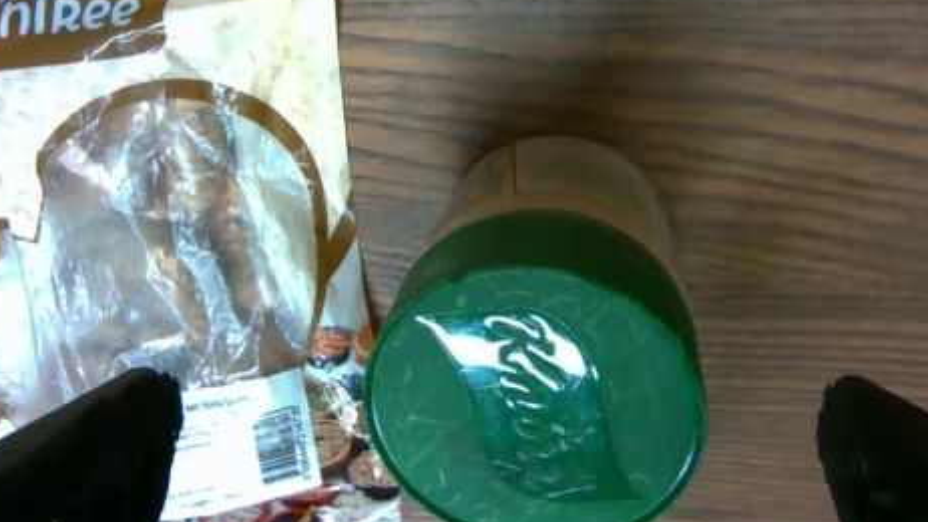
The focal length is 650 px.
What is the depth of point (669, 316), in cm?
11.5
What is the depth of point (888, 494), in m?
0.08
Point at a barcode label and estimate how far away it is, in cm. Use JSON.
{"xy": [278, 430], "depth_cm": 20.5}
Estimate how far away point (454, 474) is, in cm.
12.6
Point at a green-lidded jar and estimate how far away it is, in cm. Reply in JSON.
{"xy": [537, 400], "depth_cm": 11.8}
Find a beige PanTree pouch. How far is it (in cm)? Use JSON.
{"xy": [111, 181], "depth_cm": 18.2}
